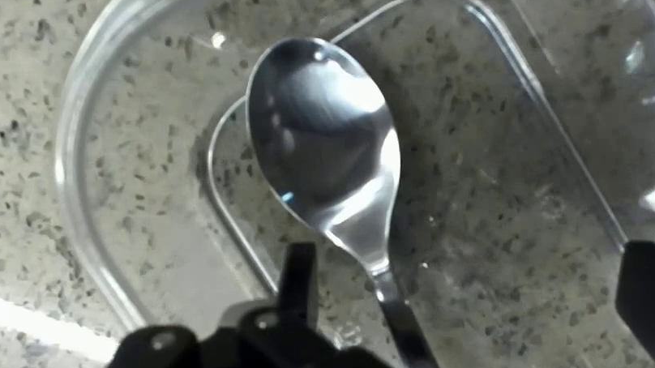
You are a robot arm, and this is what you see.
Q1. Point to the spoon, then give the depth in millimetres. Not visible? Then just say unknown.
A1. [352, 194], 170 millimetres

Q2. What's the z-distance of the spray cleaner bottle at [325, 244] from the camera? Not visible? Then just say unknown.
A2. unknown

